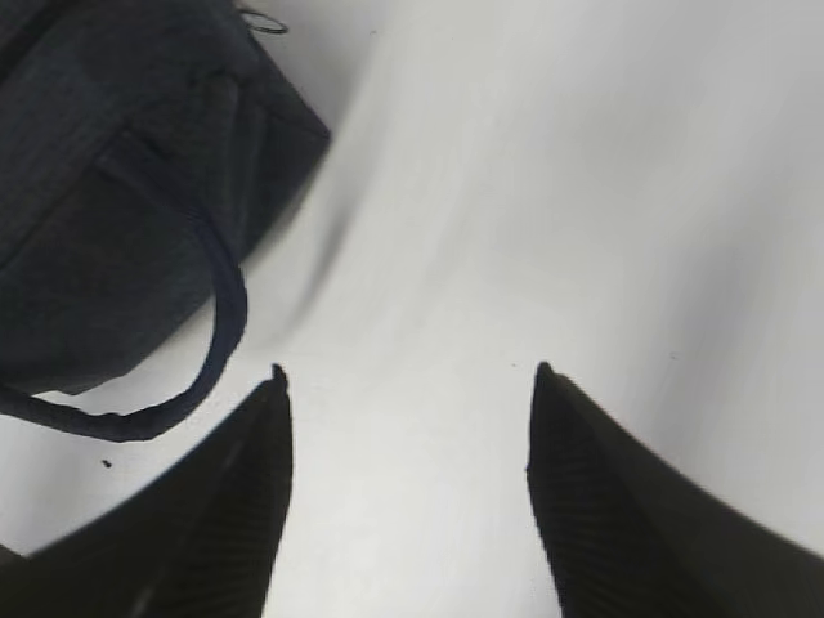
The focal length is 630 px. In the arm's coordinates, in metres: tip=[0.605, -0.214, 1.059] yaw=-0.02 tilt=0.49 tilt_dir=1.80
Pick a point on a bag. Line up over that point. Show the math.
Bag: pixel (142, 193)
Going straight down, the gripper lands at: (456, 345)
Gap right in the image ≈ -0.112 m
Gap up in the image ≈ 0.065 m
Image right, in the arm's axes = (cos(yaw), sin(yaw)) = (cos(-0.02), sin(-0.02)) = (1.000, -0.020)
Image up, in the arm's axes = (-sin(yaw), cos(yaw)) = (0.020, 1.000)
Move = gap right × image right + gap up × image up = -0.112 × (1.000, -0.020) + 0.065 × (0.020, 1.000) = (-0.111, 0.067) m
Target = tip + move = (0.605, -0.214) + (-0.111, 0.067) = (0.494, -0.147) m
Distance to move = √((-0.111)² + 0.067²) = 0.130 m
Lined up to begin with (within 0.02 m)? 0.130 ≥ 0.02, so no
